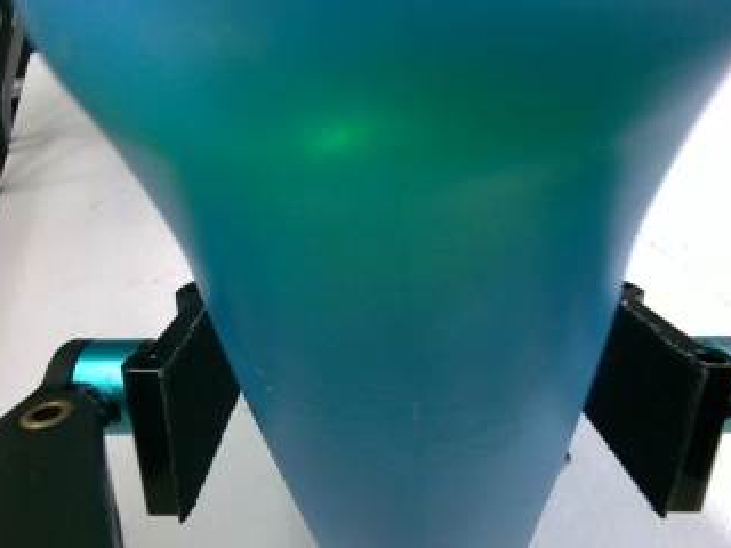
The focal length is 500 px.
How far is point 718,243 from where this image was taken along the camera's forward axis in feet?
0.71

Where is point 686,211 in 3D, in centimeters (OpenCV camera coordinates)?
(14.7, -2.9, 23.1)

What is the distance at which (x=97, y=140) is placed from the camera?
1.061 feet

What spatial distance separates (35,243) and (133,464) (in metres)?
0.15

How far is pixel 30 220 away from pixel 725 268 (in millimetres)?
343

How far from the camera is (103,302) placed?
22.5cm

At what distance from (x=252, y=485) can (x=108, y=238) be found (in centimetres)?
16.1

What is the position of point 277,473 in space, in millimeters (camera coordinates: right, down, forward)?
(-30, 67, 165)

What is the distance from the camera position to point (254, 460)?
6.65 inches

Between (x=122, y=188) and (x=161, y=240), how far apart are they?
61 millimetres

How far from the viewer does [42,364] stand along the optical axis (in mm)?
204

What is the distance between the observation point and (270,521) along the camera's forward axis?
15.5 centimetres

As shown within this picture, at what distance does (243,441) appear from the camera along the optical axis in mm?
174

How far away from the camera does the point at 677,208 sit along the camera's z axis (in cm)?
23.2

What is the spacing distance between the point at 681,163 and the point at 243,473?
0.821ft

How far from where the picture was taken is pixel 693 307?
195 mm

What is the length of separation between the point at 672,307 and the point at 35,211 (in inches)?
12.74

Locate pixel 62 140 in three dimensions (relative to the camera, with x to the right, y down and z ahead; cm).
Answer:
(-20.7, -9.1, 33.0)
